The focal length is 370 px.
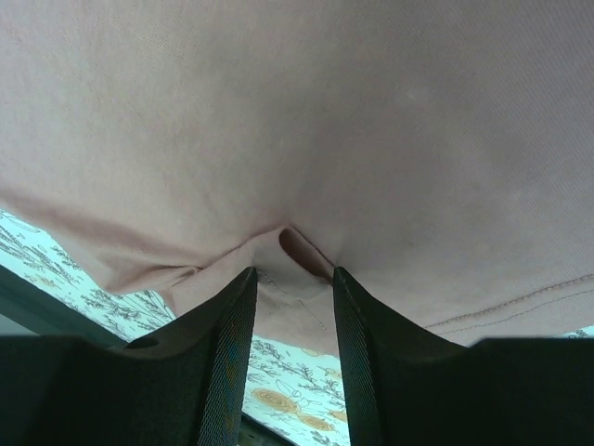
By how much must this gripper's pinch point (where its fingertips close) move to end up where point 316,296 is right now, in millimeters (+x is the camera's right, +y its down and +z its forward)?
(10, 12, 16)

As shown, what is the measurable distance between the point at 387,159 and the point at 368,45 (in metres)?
0.034

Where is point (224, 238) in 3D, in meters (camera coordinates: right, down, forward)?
(-0.033, 0.005, 0.164)

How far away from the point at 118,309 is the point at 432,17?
0.849ft

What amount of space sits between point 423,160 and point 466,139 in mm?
13

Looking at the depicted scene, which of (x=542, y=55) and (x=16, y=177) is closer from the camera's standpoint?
(x=542, y=55)

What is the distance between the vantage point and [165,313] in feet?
0.780

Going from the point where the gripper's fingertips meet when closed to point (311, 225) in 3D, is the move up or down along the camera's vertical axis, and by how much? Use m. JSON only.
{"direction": "up", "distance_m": 0.020}

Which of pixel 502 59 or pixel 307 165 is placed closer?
pixel 502 59

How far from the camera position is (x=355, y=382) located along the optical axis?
87mm

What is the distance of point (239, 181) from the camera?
0.137 m

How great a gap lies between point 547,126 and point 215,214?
0.386ft

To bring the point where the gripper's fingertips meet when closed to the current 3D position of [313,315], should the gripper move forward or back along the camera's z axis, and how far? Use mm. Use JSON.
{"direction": "forward", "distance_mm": 28}

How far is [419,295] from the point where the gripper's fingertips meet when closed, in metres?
0.053

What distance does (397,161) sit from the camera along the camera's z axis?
11.1 centimetres

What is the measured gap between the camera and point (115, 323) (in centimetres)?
27.8

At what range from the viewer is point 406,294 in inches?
6.01

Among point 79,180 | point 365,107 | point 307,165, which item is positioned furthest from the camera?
point 79,180

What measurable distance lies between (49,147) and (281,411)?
257mm

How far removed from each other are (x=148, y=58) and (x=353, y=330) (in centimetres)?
10.1

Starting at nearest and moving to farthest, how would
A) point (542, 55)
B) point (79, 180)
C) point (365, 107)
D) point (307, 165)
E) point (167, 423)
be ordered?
point (167, 423), point (542, 55), point (365, 107), point (307, 165), point (79, 180)

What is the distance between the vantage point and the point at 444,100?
0.311 ft

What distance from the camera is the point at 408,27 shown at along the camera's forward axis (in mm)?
86

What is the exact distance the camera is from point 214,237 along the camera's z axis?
16.6 centimetres

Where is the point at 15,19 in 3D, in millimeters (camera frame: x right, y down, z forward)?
(-91, -67, 117)

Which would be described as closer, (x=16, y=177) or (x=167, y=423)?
(x=167, y=423)

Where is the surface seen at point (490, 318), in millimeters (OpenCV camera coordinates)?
(78, 37, 146)
